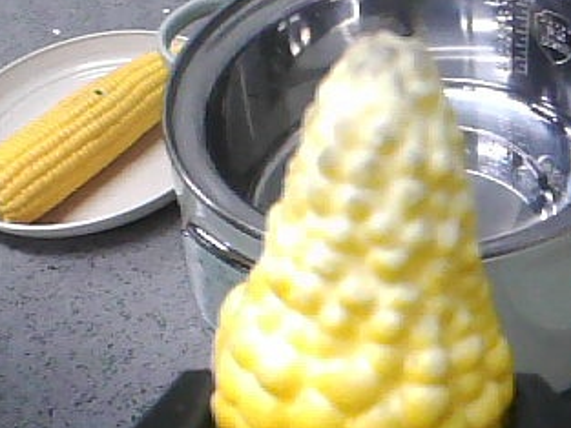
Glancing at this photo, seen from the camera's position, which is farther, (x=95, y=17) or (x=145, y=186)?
(x=95, y=17)

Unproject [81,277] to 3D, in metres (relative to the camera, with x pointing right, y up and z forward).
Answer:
(-0.118, -0.037, 0.536)

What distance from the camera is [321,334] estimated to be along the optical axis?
99 mm

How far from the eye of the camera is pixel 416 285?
0.097 meters

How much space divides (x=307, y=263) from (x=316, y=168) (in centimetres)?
1.0

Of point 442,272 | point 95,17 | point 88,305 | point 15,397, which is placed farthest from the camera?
point 95,17

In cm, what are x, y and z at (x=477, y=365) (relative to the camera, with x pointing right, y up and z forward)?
(2.2, -1.7, 10.1)

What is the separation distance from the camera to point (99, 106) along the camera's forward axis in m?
0.569

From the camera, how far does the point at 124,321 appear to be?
0.508 metres

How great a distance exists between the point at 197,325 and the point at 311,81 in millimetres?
150

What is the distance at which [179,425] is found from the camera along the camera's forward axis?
99 millimetres

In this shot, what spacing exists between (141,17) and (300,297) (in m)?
0.659

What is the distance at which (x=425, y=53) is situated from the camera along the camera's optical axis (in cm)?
10.0

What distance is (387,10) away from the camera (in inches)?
19.58

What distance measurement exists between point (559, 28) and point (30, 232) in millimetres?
317

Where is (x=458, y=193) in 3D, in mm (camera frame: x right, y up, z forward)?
(19, 2, 99)

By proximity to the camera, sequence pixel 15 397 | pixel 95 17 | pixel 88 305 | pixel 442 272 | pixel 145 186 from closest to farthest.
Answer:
pixel 442 272
pixel 15 397
pixel 88 305
pixel 145 186
pixel 95 17

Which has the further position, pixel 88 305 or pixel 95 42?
pixel 95 42

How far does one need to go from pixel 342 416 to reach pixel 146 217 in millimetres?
472

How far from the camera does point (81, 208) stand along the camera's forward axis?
0.567 m

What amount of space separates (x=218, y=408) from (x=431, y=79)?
0.148ft

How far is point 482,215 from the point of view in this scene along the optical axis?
0.490 m
